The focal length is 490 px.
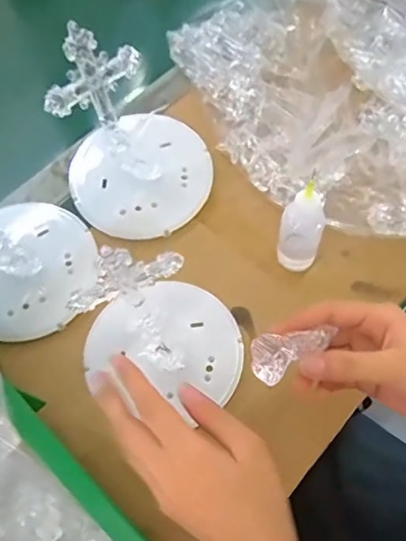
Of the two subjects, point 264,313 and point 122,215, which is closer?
point 264,313

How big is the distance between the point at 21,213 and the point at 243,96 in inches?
9.00

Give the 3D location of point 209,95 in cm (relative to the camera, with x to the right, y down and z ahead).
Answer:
(0.9, -15.9, 50.3)

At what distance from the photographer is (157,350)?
0.39 metres

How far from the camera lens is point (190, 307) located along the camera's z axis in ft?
1.39

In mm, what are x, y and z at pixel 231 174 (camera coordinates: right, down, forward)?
(29, -85, 479)

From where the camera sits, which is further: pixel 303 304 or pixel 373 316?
pixel 303 304

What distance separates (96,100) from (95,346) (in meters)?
0.20

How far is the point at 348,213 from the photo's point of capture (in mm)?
447

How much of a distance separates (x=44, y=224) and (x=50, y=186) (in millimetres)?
49

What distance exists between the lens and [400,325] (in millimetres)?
291

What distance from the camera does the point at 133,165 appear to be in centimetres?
47.4

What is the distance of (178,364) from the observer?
39.3 cm

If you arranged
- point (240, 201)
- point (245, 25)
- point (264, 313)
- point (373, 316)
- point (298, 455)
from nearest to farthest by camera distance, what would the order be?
point (373, 316) → point (298, 455) → point (264, 313) → point (240, 201) → point (245, 25)

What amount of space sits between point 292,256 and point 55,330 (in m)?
0.21

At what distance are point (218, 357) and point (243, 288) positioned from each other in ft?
0.22

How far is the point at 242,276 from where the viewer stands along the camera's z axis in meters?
0.44

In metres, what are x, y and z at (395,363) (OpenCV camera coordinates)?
(0.115, 0.055, 0.276)

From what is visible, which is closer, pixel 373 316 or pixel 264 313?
pixel 373 316

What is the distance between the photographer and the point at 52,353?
1.376 feet

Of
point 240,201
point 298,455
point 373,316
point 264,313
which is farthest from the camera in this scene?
point 240,201

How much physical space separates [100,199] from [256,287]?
0.17m

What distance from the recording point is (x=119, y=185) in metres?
0.48
